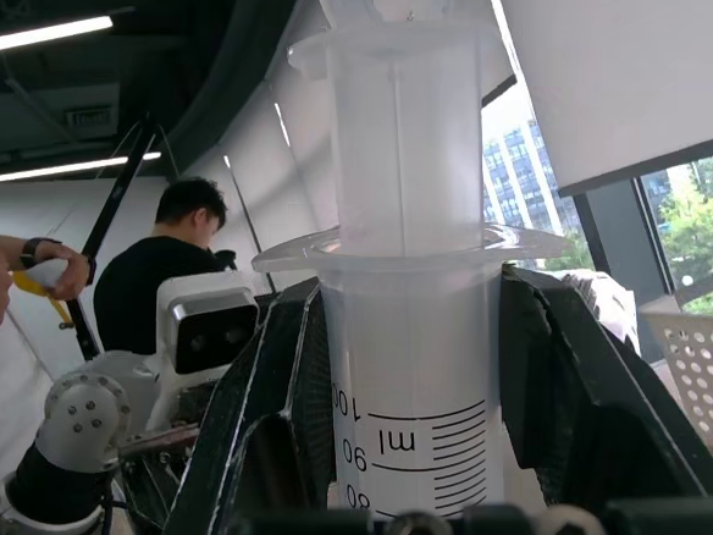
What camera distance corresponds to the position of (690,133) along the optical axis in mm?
812

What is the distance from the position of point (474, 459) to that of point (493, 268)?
0.116ft

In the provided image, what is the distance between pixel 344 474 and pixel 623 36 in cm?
105.2

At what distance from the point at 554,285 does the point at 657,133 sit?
98.0cm

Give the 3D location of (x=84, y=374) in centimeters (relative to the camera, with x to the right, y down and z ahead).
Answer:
(-16.6, 6.5, 29.2)

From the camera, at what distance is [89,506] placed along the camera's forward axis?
12.37 inches

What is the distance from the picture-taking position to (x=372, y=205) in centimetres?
8.0

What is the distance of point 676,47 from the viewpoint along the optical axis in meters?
0.797

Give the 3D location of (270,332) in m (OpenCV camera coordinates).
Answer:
(-0.014, 0.010, 0.076)

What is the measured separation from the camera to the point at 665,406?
63 mm

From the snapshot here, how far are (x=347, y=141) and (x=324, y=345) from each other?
36 millimetres

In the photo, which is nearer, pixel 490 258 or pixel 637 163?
pixel 490 258

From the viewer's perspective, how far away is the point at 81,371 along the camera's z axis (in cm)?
29.7

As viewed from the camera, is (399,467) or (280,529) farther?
(399,467)

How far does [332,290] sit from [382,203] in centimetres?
1.9

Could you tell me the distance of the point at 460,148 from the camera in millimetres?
78

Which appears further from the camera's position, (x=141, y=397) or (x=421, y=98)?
(x=141, y=397)

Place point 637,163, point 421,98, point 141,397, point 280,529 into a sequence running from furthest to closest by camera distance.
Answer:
1. point 637,163
2. point 141,397
3. point 421,98
4. point 280,529

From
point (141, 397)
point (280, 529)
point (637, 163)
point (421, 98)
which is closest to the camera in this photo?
point (280, 529)

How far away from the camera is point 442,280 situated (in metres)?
0.081

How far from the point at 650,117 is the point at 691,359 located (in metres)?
0.641

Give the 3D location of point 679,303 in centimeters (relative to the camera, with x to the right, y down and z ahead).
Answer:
(33.7, 3.8, 49.2)

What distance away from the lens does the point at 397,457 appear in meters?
0.085
